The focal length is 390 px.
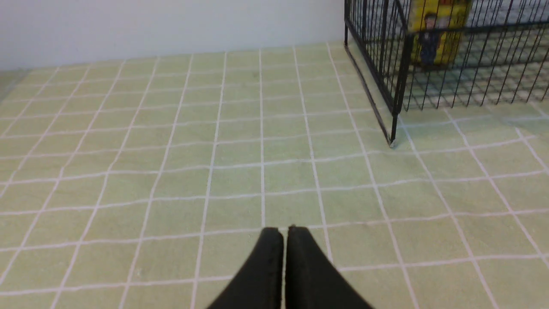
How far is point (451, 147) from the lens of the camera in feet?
1.194

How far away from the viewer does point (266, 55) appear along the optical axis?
21.56 inches

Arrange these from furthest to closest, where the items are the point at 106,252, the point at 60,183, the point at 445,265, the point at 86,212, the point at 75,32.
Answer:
1. the point at 75,32
2. the point at 60,183
3. the point at 86,212
4. the point at 106,252
5. the point at 445,265

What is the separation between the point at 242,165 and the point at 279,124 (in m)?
0.074

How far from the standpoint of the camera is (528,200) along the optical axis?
12.11 inches

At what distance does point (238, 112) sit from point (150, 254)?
0.199m

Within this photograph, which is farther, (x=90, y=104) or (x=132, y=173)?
(x=90, y=104)

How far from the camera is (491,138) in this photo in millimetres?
372

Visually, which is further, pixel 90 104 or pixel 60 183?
pixel 90 104

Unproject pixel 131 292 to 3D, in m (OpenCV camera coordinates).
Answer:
(-0.098, 0.090, 0.262)

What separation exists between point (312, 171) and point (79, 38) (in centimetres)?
39.9

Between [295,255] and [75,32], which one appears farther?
[75,32]

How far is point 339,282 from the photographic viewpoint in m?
0.084

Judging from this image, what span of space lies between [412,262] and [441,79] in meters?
0.270

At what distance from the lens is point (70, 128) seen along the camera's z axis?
0.428 meters

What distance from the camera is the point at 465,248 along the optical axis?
275mm

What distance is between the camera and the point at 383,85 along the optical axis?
1.252 feet

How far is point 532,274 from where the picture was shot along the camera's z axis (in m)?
0.256

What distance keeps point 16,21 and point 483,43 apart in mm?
631

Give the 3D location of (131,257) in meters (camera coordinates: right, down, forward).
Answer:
(-0.107, 0.072, 0.286)

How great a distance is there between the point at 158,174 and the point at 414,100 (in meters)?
0.282

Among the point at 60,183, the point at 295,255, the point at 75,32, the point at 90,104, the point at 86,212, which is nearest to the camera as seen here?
the point at 295,255

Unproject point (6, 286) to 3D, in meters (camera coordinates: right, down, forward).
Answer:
(-0.190, 0.090, 0.272)
